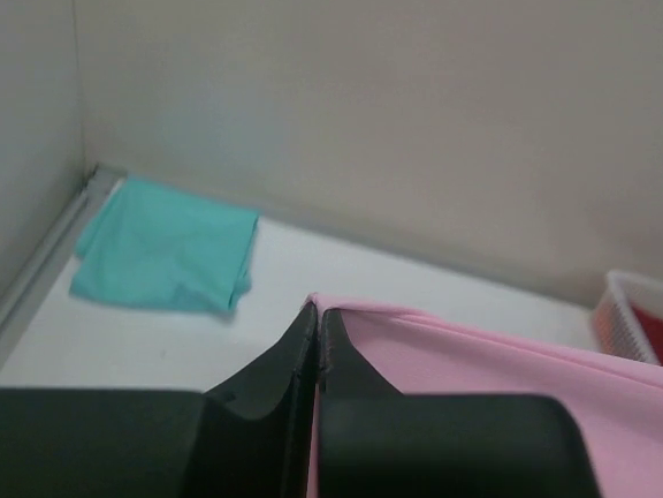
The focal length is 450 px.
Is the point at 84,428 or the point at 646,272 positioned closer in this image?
the point at 84,428

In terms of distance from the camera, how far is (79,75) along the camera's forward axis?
0.638 metres

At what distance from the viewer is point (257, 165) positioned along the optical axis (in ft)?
2.407

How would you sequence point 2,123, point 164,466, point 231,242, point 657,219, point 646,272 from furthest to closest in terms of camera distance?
1. point 646,272
2. point 657,219
3. point 231,242
4. point 2,123
5. point 164,466

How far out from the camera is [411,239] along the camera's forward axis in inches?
32.87

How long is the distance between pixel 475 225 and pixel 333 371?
29.88 inches

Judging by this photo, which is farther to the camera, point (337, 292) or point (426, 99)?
point (337, 292)

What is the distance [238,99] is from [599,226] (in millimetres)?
643

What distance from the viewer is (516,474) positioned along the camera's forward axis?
30 millimetres

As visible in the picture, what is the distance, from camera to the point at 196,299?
0.587m

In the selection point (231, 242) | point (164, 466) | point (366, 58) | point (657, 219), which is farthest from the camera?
point (657, 219)

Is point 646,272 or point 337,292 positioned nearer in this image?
point 337,292

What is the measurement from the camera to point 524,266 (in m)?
0.869

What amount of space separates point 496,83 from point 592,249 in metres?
0.405

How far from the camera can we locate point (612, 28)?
0.553m

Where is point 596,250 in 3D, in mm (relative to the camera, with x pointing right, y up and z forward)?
(494, -3, 828)

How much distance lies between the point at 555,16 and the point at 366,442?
2.143 ft

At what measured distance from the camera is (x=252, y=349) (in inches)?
23.55

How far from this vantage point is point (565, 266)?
2.832ft

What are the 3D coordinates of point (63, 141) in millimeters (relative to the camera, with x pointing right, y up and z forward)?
(-379, 152, 645)

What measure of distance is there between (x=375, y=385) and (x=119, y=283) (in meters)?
0.574

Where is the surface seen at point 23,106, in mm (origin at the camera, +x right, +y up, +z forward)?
(-353, 163, 523)

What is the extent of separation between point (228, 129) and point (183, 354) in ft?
1.106
